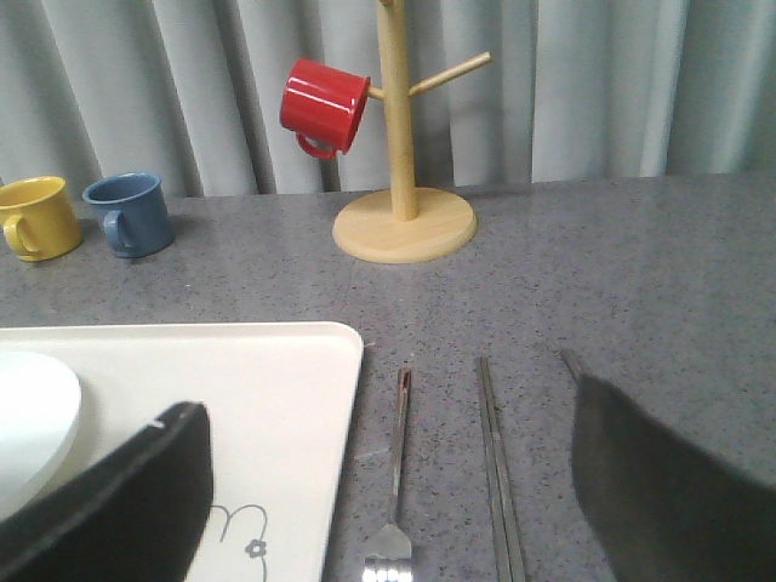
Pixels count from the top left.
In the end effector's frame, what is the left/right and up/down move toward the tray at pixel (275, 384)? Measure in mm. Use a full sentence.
In the gripper frame, pointing the fingers straight at the tray at pixel (275, 384) calls for a shift of 83 millimeters left and 154 millimeters down.
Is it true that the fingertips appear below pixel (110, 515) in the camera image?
No.
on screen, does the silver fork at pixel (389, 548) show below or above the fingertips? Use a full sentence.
In the frame, the silver fork at pixel (389, 548) is below the fingertips.
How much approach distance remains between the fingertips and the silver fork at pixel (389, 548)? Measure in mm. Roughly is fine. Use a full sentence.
Looking down the gripper's axis, the fingertips are behind the silver fork at pixel (389, 548) by 152 millimeters.
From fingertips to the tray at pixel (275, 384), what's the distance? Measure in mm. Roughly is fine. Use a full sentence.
The Euclidean distance from the gripper fingertips to the tray at pixel (275, 384) is 329 millimeters.
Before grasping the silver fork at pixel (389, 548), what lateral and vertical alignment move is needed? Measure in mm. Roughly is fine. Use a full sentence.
The planar move that aligns the end effector with the silver fork at pixel (389, 548) is 1 millimeter to the left and 178 millimeters down.
